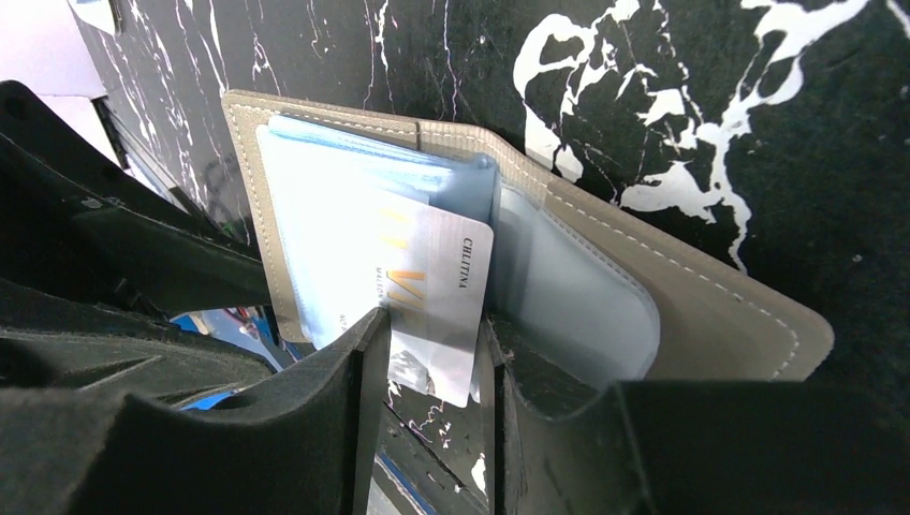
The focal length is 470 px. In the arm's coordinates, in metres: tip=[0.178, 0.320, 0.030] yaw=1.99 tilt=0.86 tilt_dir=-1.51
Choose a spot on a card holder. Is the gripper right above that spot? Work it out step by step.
Card holder: pixel (734, 332)
Where the gripper would land: (431, 317)
Gap right in the image: about 0.076 m
Gap up in the image: about 0.036 m, ignoring height (the point only appears below the landing spot because of the viewpoint)
Image right, in the arm's axes = (cos(yaw), sin(yaw)) = (cos(1.99), sin(1.99)) = (-0.407, 0.913)
Image up, in the arm's axes = (-sin(yaw), cos(yaw)) = (-0.913, -0.407)
Move = gap right * image right + gap up * image up = 0.076 * (-0.407, 0.913) + 0.036 * (-0.913, -0.407) = (-0.064, 0.055) m
Goal = tip + move = (0.178, 0.320) + (-0.064, 0.055) = (0.114, 0.375) m
Distance to move = sqrt((-0.064)^2 + 0.055^2) = 0.084 m
Lined up (within 0.02 m)? 0.084 >= 0.02, so no
